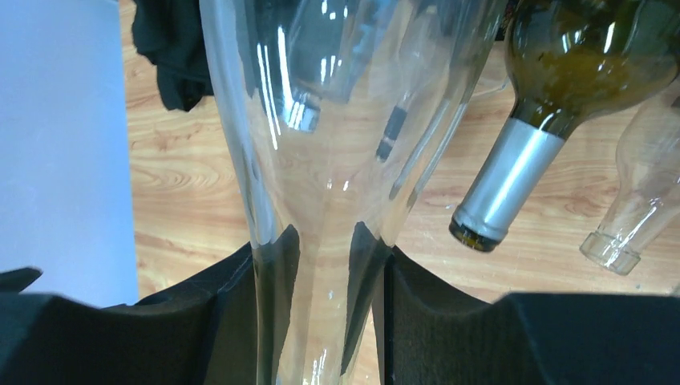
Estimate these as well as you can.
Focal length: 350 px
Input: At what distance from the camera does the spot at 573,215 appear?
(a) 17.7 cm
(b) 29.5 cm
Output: b
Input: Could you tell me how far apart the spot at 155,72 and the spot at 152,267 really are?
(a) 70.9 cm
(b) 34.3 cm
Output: b
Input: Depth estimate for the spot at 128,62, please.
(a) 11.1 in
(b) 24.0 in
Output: b
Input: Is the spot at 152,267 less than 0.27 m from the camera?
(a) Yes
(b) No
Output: b
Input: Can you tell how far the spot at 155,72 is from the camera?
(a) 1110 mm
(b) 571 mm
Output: b
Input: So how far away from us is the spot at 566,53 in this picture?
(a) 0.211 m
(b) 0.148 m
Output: b
